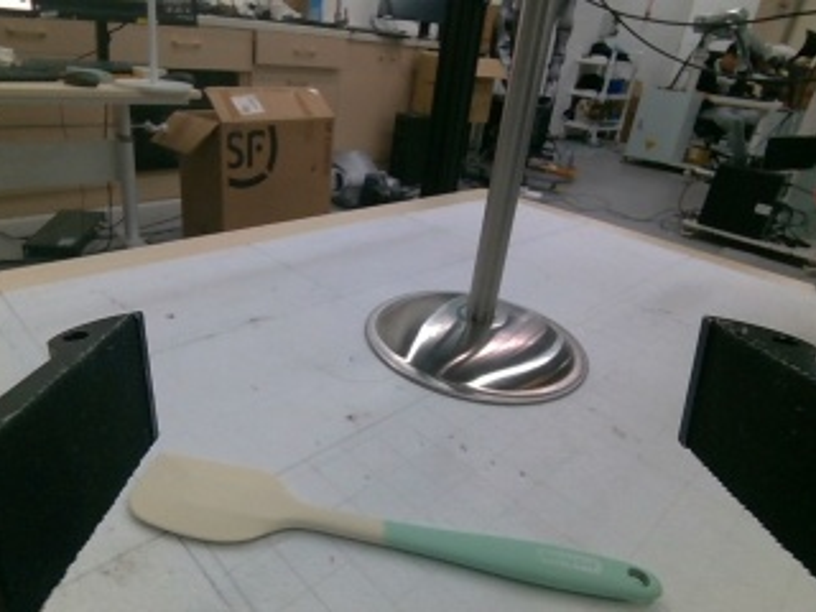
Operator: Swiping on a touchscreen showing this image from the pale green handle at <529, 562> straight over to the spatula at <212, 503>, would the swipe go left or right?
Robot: left
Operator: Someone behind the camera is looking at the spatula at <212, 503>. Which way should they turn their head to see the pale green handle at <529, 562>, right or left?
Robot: right
